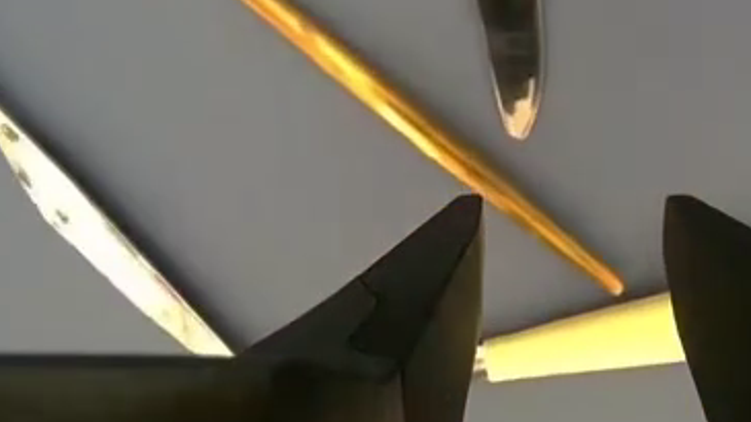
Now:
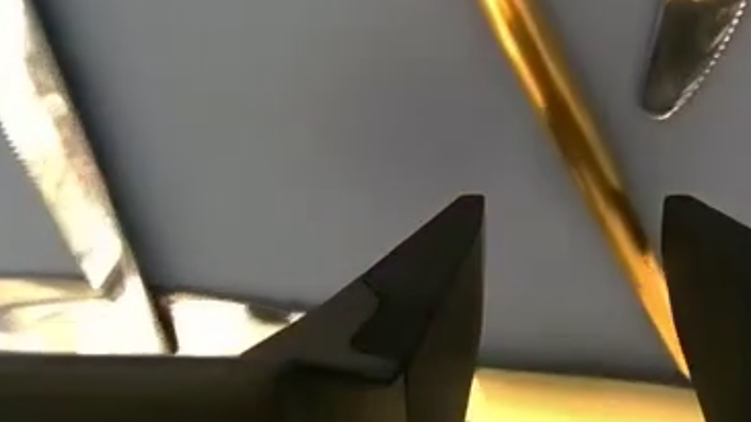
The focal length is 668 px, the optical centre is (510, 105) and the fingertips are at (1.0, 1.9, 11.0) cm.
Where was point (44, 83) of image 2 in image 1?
[131, 253]
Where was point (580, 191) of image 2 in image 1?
[497, 205]
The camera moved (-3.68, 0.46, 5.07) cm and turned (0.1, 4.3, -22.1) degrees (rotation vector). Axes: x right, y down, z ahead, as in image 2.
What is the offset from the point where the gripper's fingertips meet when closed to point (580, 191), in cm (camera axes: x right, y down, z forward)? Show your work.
In image 1: (497, 205)
Lens distortion: small
With the camera's turn undone = (497, 205) rotated by (-0.1, -4.3, 22.1) degrees = (411, 185)
Disparity in x = 411 − 580 = -169 px
Pixels from centre = 411 − 510 = -99 px
Depth = (focal length × move right − pixels from centre × move ahead) ÷ disparity = (668 × (-3.68) − (-99) × 5.07) ÷ (-169) = (-2458.24 − (-501.93)) ÷ (-169) = -1956.31 ÷ (-169) = 11.6 cm
Right of the camera = (x − centre x) × depth ÷ focal length = (580 − 510) × 11.6 ÷ 668 = 1.2 cm
Down from the camera = (y − centre y) × depth ÷ focal length = (191 − 105) × 11.6 ÷ 668 = 1.5 cm
Offset = (right, down, depth) − fingertips = (1.2, 1.5, 11.6) − (1.0, 1.9, 11.0) = (0.2, -0.4, 0.6) cm
Would the fingertips close on that exact spot? maybe
